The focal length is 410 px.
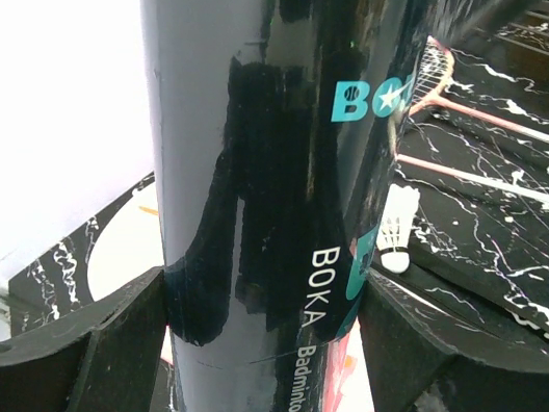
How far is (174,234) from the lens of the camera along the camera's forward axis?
0.365 ft

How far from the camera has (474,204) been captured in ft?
1.396

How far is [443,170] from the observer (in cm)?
46.3

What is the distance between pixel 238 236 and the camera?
99 millimetres

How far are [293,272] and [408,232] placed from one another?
13.54 inches

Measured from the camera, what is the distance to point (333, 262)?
0.349 ft

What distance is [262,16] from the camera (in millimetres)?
76

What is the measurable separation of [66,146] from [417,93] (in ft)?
1.656

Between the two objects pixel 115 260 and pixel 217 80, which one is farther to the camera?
pixel 115 260

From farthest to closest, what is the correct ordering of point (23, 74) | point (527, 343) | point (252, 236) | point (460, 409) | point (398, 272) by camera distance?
point (23, 74), point (398, 272), point (527, 343), point (252, 236), point (460, 409)

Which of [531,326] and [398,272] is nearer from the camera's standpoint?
[531,326]

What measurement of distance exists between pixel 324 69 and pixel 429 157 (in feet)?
1.438

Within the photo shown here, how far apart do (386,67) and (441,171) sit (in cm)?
41.3

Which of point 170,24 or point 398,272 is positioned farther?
point 398,272

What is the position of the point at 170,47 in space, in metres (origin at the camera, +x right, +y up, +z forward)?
(-0.022, 0.034, 0.087)

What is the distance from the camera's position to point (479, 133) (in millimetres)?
475

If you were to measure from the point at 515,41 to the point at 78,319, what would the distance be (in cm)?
62.4

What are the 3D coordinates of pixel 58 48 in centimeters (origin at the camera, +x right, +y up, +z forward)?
(-27.6, 20.1, 51.9)

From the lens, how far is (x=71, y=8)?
0.502 meters

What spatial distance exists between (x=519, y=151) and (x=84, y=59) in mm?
545

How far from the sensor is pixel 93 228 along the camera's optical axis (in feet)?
2.176

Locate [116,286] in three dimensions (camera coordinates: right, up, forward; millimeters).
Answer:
(-208, -107, 526)

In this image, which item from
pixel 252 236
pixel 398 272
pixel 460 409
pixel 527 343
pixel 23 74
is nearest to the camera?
pixel 460 409
